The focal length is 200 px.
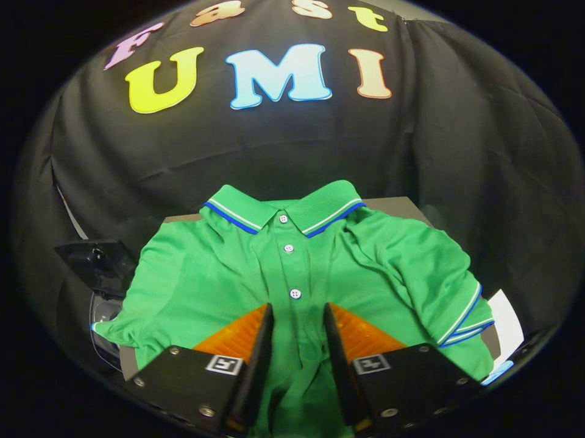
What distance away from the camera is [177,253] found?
7.69 inches

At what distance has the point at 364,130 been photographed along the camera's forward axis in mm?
682

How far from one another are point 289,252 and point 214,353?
130mm

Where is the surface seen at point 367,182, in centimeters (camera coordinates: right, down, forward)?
(33.1, -18.9, 83.7)

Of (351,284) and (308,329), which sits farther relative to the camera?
(351,284)

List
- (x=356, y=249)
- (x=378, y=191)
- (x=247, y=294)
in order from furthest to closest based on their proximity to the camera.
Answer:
(x=378, y=191) → (x=356, y=249) → (x=247, y=294)

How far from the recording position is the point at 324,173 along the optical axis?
30.73 inches

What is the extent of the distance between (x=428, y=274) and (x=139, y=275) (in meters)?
0.29

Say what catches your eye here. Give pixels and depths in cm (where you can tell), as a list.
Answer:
- green polo shirt (298, 267): 17.5 cm
- dark hinged panel (97, 264)

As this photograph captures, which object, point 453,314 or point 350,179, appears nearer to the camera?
point 453,314

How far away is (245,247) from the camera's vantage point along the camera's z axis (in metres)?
0.20

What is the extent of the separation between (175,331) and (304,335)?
107 millimetres

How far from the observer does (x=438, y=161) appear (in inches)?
24.80

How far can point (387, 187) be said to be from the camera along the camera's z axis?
34.39 inches

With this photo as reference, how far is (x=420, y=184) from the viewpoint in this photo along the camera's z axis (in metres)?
0.74

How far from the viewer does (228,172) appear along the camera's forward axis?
71.1 centimetres

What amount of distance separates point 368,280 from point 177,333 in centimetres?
17.4

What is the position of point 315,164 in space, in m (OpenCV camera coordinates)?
(0.089, -0.245, 0.751)
